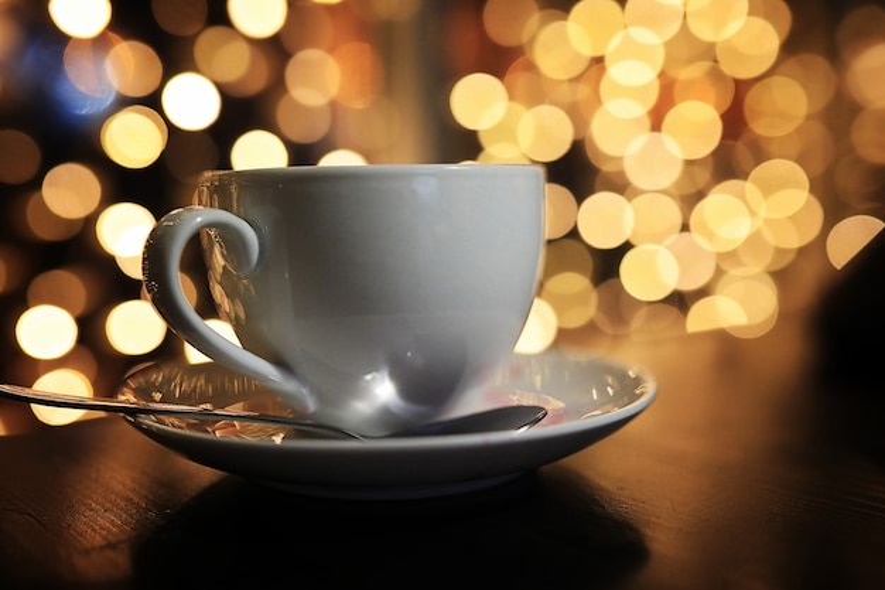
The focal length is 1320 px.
how long the cup handle at [185, 314] in real life
Tell me briefly.
=> I'd guess 67 millimetres.
distance the cup handle at [185, 314] and the saucer at [399, 461]
Tell me briefly.
=> Best guess: 84 millimetres.
From this vantage point, how far off is the white coffee cup? Tell me briefly.
=> It's about 382 millimetres away.
Let me know the length of the white saucer rim at [444, 439]. Tell me briefly.
=> 142 millimetres.
Test: the cup handle at [185, 314] width greater than 20 millimetres?
=> Yes.
Before I do anything, I need to know how wide the white coffee cup is. Tell me briefly.
=> Around 78 millimetres, I'd say.
how long the saucer in real life
Tell me briefly.
=> Around 136 millimetres long.
The cup rim at [362, 171], length end to end? Tell me briefly.
=> 101 millimetres end to end.
